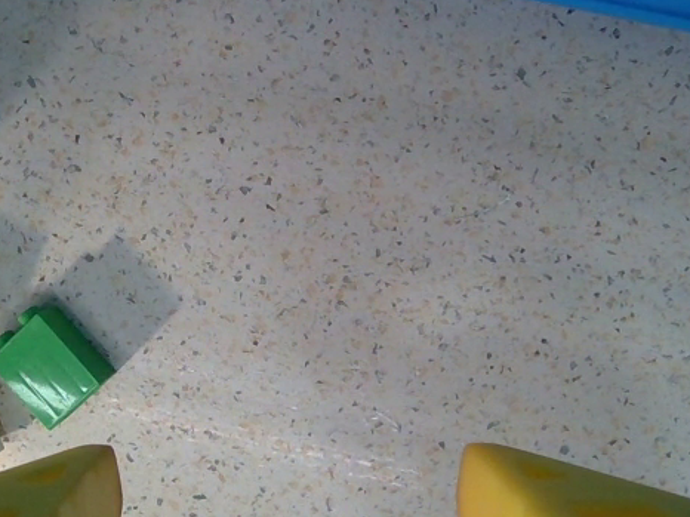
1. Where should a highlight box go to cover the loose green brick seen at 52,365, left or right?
Left
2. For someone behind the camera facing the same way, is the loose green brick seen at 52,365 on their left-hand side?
Yes
